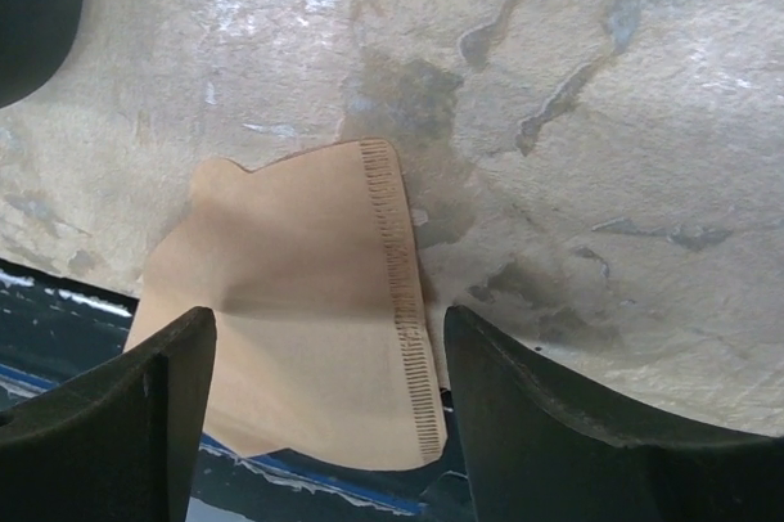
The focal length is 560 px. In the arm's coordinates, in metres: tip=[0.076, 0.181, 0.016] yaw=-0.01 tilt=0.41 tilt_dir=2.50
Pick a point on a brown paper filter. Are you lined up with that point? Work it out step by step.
Brown paper filter: pixel (288, 253)
Where the gripper would land: (336, 299)
Offset right in the picture ≈ -0.014 m
Offset up in the picture ≈ 0.013 m
Picture right, in the arm's axes = (cos(yaw), sin(yaw)) = (cos(-0.01), sin(-0.01)) = (1.000, -0.010)
Picture up, in the arm's axes = (-sin(yaw), cos(yaw)) = (0.010, 1.000)
Move = offset right × picture right + offset up × picture up = -0.014 × (1.000, -0.010) + 0.013 × (0.010, 1.000) = (-0.014, 0.013) m
Target = tip + move = (0.076, 0.181) + (-0.014, 0.013) = (0.062, 0.194) m
Distance to move = √((-0.014)² + 0.013²) = 0.019 m
Lined up (within 0.02 m)? 0.019 < 0.02, so yes
